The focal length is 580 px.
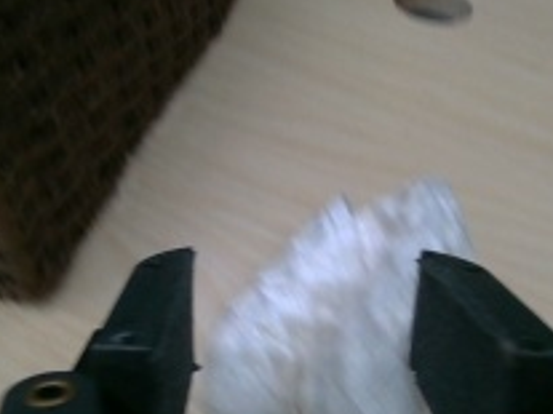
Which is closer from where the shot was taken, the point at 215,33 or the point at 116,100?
the point at 116,100

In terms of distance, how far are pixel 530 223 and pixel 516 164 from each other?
37 mm

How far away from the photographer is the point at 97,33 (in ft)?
0.657

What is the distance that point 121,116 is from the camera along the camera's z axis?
9.26 inches

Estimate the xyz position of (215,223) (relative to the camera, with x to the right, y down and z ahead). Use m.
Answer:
(-0.025, 0.007, 0.236)

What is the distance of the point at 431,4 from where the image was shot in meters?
0.374

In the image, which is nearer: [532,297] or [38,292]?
[38,292]

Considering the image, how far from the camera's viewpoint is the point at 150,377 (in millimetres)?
68

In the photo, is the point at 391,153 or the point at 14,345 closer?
the point at 14,345

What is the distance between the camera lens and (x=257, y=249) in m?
0.228

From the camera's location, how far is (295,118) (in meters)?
0.286

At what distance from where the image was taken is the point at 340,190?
0.835 feet

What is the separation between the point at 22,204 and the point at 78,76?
0.157ft

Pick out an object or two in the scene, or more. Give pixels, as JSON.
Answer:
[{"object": "cloth", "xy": [324, 359]}]

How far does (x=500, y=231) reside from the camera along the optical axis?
0.245m

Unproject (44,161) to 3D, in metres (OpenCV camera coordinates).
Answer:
(-0.075, -0.014, 0.185)

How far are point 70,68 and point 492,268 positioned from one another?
17.2 centimetres

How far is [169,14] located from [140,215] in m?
0.092
